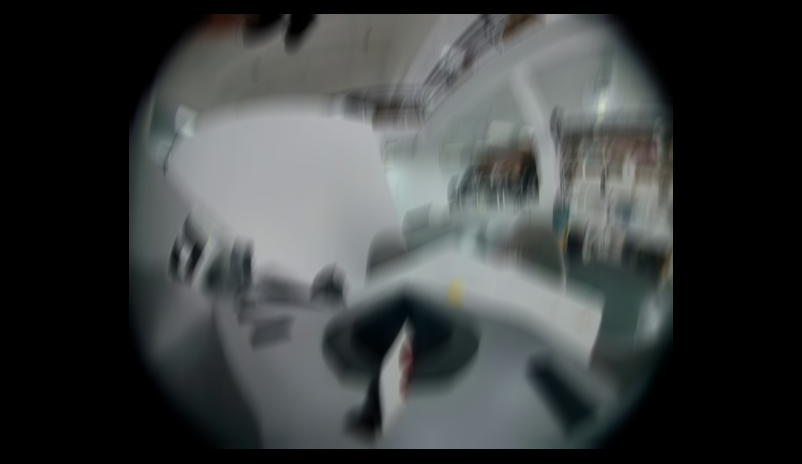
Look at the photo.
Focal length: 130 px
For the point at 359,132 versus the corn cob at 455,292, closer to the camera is the corn cob at 455,292.
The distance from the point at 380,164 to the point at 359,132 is 1.4 feet.
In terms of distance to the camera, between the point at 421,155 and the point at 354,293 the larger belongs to the point at 421,155.
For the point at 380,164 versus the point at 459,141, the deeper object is the point at 459,141.
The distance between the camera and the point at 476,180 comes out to 16.3 feet.
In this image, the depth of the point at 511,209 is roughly 10.7 feet.
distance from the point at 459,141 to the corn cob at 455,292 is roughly 19.1 feet
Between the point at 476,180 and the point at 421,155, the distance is 8.7 feet.
